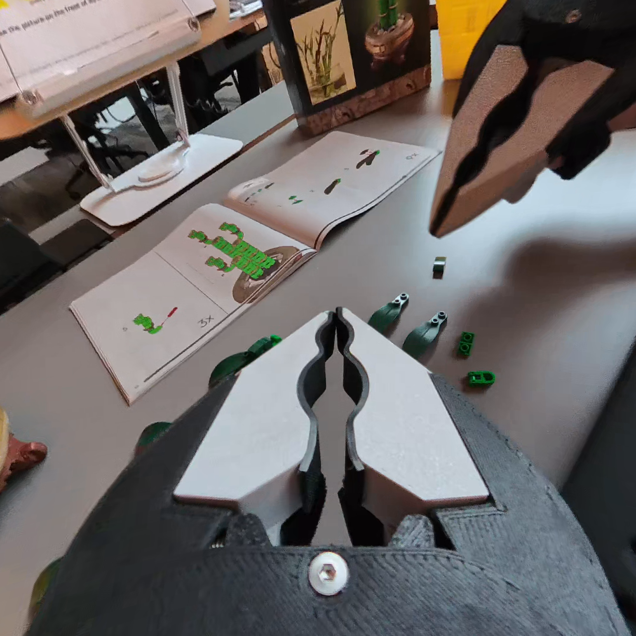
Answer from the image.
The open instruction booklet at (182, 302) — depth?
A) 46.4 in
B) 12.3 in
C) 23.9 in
B
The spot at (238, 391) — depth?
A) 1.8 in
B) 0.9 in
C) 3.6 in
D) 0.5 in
C
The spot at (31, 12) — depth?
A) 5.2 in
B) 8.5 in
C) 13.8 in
C
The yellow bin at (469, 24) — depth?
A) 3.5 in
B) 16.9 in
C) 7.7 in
B
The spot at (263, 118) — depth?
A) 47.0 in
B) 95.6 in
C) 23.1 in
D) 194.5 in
C
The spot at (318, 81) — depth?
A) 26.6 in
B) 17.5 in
B
